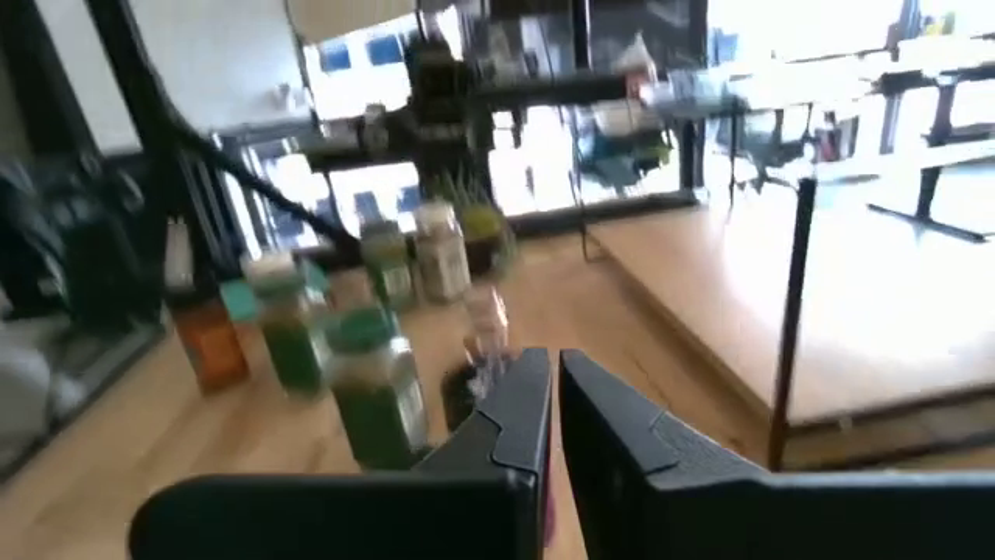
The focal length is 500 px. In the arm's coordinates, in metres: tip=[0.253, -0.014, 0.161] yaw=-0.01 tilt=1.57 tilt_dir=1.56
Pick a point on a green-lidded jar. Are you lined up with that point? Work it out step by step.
Green-lidded jar: pixel (370, 372)
Going straight down, the gripper lands: below the image
Gap right in the image ≈ -0.103 m
Gap up in the image ≈ 0.167 m
Image right, in the arm's axes = (cos(yaw), sin(yaw)) = (cos(-0.01), sin(-0.01)) = (1.000, -0.010)
Image up, in the arm's axes = (-sin(yaw), cos(yaw)) = (0.010, 1.000)
Move = gap right · image right + gap up · image up = -0.103 · (1.000, -0.010) + 0.167 · (0.010, 1.000) = (-0.101, 0.168) m
New position = tip + move = (0.253, -0.014) + (-0.101, 0.168) = (0.152, 0.154) m
Length of the move = √((-0.101)² + 0.168²) = 0.196 m
Lined up (within 0.02 m)? 0.196 ≥ 0.02, so no
